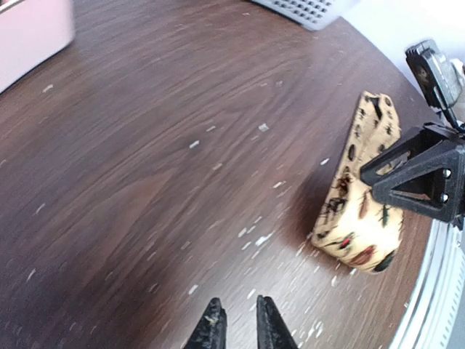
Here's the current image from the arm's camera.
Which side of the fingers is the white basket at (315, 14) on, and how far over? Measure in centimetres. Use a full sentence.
The left/right displacement of the white basket at (315, 14) relative to the tool tip is 10.5 centimetres right.
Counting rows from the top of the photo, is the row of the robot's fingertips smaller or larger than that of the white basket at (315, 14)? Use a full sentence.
The row number is larger for the robot's fingertips.
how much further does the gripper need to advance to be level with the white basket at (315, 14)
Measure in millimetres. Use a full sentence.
To be level with the white basket at (315, 14), the gripper must still advance 301 millimetres.
